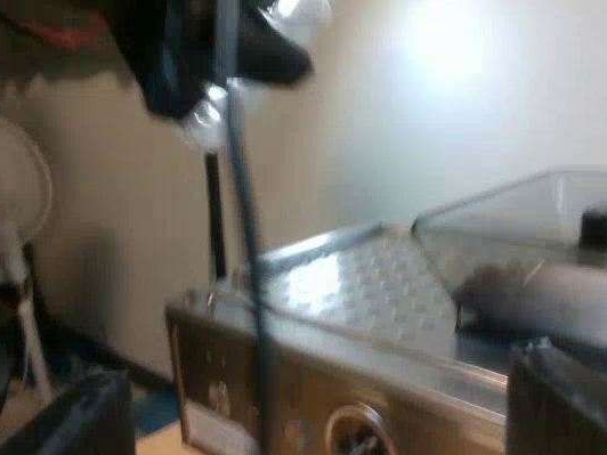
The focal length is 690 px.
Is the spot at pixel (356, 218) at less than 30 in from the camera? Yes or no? no
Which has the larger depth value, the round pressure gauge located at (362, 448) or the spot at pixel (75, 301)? the spot at pixel (75, 301)
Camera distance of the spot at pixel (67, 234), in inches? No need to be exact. 93 in
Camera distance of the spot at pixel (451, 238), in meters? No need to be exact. 0.31 m
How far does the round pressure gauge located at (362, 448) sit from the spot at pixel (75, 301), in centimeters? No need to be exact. 231 cm
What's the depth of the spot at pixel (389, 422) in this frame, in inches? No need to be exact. 12 in
